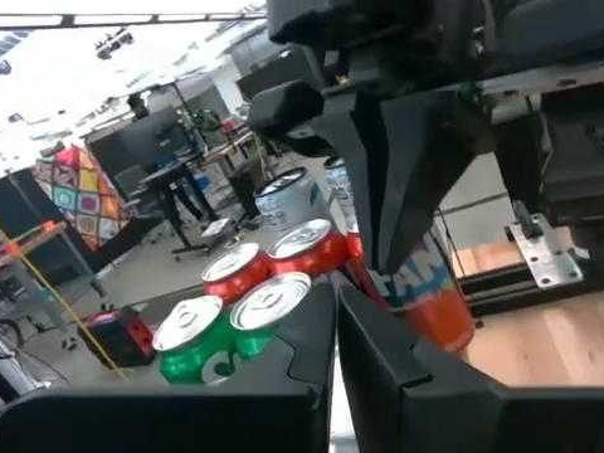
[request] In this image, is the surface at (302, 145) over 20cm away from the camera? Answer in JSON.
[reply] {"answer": true}
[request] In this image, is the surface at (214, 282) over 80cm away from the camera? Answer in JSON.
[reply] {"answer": false}
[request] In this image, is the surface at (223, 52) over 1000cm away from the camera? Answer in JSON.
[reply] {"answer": false}
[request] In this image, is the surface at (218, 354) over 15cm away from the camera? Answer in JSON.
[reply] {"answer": true}
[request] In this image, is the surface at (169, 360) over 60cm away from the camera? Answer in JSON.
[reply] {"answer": false}
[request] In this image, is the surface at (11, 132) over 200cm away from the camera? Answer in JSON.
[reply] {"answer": true}
